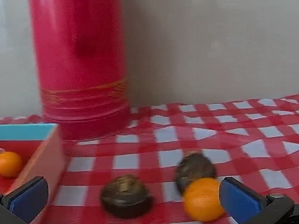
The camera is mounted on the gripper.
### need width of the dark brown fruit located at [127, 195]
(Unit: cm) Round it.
I'd say 4 cm.

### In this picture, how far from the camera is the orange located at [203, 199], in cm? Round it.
The depth is 20 cm.

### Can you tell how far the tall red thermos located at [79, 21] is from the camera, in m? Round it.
Around 0.30 m.

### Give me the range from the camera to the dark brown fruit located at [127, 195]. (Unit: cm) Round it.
The camera is 22 cm from the dark brown fruit located at [127, 195].

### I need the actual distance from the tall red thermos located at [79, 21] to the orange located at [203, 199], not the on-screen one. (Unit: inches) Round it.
roughly 10 in

